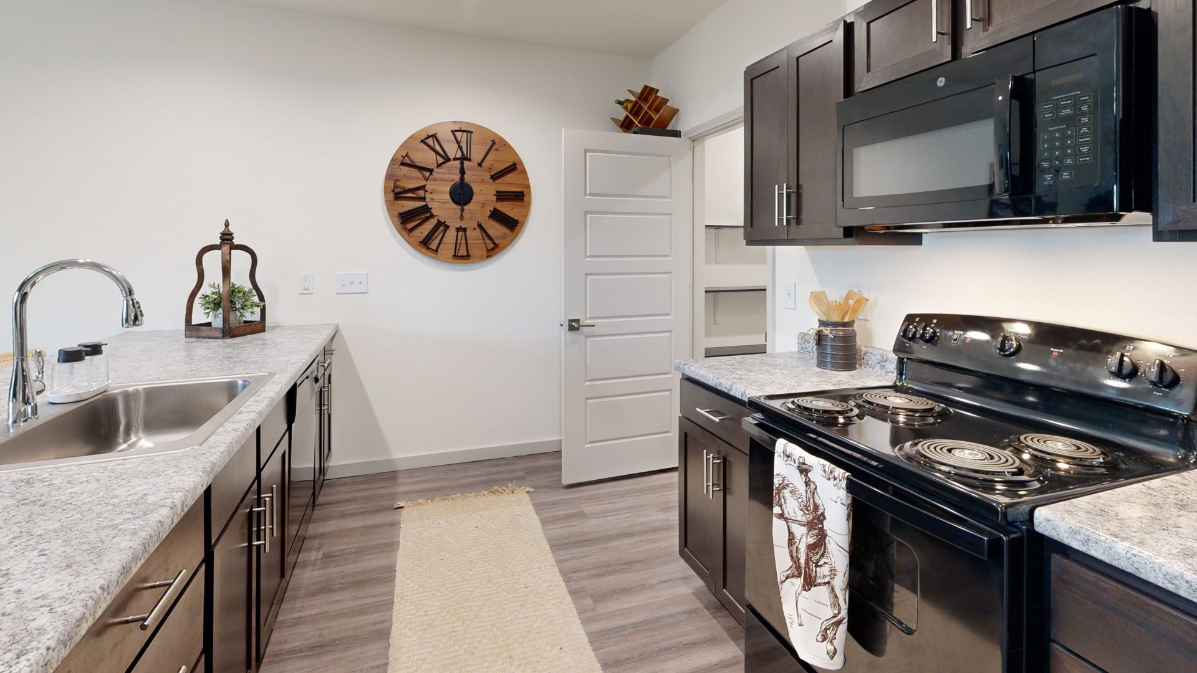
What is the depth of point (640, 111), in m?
3.473
